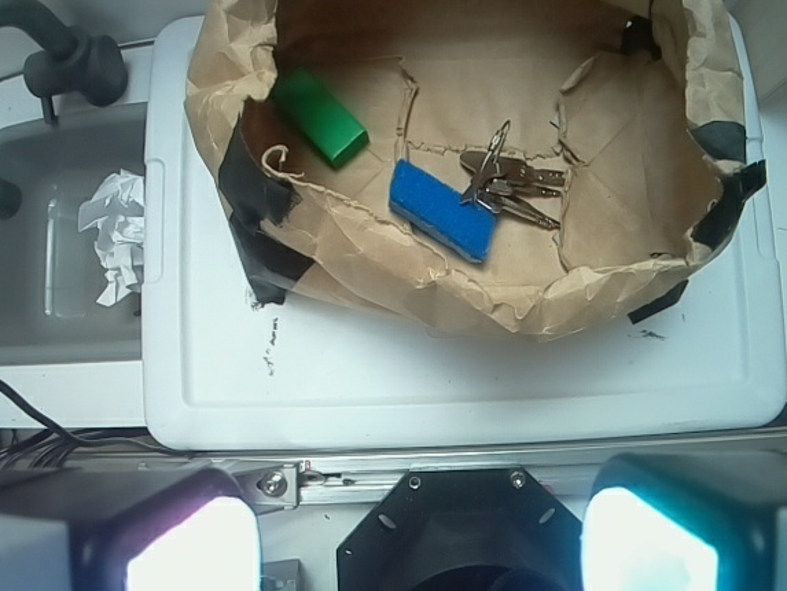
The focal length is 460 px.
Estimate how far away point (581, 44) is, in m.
0.29
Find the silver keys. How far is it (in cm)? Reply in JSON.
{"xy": [508, 180], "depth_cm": 28.3}
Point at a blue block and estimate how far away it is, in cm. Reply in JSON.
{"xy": [441, 210], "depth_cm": 26.6}
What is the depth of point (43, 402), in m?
0.29
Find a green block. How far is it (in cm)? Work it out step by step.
Position in the image: (317, 118)
Endpoints: (283, 76), (354, 156)
Size in pixels = √((354 - 283)² + (156 - 76)²) = 107 px
Real size ≈ 6.9 cm
Distance from the camera = focal length · real size / size in pixels = 460 · 6.9 / 107 = 29.7 cm
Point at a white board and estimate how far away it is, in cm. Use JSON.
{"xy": [471, 380], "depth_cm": 28.1}
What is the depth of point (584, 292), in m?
0.17
